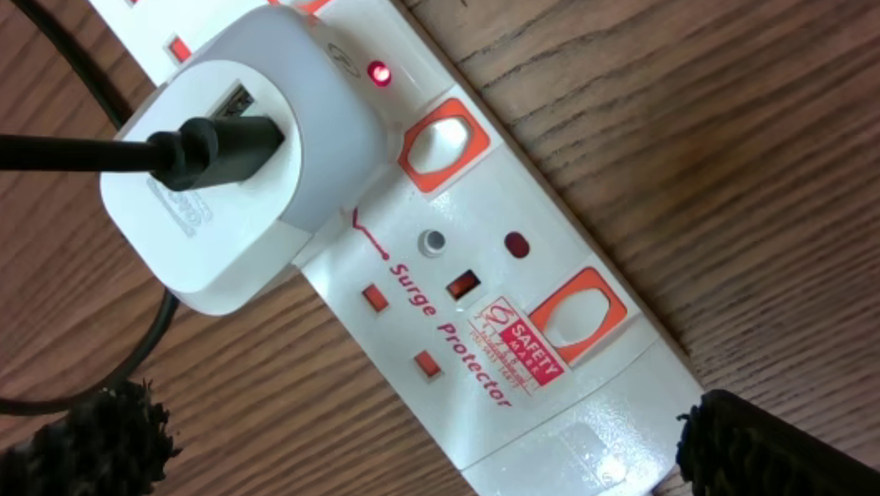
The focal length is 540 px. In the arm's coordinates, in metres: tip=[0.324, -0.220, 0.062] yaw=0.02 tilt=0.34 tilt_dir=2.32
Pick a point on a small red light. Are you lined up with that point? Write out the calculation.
Small red light: pixel (380, 72)
Where the gripper would land: (476, 326)
Offset right in the image ~ -0.026 m
Offset up in the image ~ 0.064 m
Image right, in the arm's axes = (cos(yaw), sin(yaw)) = (cos(0.02), sin(0.02)) = (1.000, 0.020)
Image up, in the arm's axes = (-sin(yaw), cos(yaw)) = (-0.020, 1.000)
Move = offset right * image right + offset up * image up = -0.026 * (1.000, 0.020) + 0.064 * (-0.020, 1.000) = (-0.027, 0.063) m
Target = tip + move = (0.324, -0.220) + (-0.027, 0.063) = (0.297, -0.157) m
Distance to move = sqrt((-0.027)**2 + 0.063**2) = 0.069 m
Lined up (within 0.02 m)? 0.069 >= 0.02, so no
